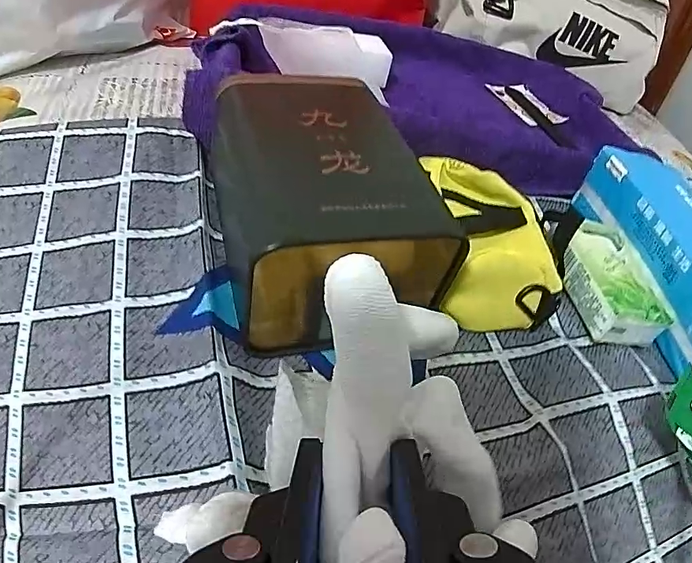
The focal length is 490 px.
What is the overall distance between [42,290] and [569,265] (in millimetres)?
261

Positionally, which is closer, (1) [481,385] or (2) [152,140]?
(1) [481,385]

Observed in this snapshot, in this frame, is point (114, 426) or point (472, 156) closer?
point (114, 426)

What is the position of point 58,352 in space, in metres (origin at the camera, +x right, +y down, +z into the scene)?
(-0.113, 0.025, 0.165)

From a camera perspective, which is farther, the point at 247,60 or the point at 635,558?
the point at 247,60

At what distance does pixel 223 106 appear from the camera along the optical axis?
0.201 meters

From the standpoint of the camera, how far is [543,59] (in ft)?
1.486

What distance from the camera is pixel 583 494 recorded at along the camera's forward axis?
0.548 feet

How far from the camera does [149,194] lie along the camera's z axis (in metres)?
0.227

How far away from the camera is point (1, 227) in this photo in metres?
0.196

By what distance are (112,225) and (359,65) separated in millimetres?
225

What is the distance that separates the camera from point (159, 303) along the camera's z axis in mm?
190

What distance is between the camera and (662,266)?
0.238 meters

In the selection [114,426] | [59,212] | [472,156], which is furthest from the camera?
[472,156]

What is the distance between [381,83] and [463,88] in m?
0.096

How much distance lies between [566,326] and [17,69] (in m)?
0.444

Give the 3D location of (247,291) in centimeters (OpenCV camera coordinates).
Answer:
(-3.2, 0.3, 15.8)

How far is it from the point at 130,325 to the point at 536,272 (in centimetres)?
17.7

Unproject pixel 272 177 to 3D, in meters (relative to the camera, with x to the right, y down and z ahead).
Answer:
(-0.026, -0.037, 0.166)

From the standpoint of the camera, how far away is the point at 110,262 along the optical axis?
0.649ft

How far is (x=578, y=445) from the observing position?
0.182 m

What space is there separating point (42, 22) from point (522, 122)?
404 millimetres

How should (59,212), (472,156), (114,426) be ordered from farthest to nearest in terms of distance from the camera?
(472,156) → (59,212) → (114,426)
